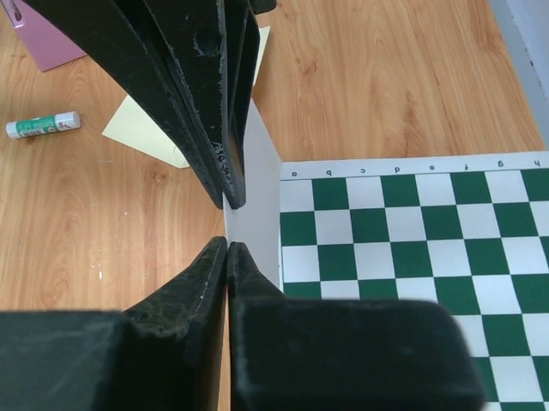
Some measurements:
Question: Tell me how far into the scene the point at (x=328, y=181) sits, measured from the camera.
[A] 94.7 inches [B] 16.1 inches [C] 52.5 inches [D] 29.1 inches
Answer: B

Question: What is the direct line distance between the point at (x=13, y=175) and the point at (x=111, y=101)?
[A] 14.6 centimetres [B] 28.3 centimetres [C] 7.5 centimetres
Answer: A

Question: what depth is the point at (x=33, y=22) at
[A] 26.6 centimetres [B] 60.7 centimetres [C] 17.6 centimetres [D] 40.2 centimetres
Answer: D

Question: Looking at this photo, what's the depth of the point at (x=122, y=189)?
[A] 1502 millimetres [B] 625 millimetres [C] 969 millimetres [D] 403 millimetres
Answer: D

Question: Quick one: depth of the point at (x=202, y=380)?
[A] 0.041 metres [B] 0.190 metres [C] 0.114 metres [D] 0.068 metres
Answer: D

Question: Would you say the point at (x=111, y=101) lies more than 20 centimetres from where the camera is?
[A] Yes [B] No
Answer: A

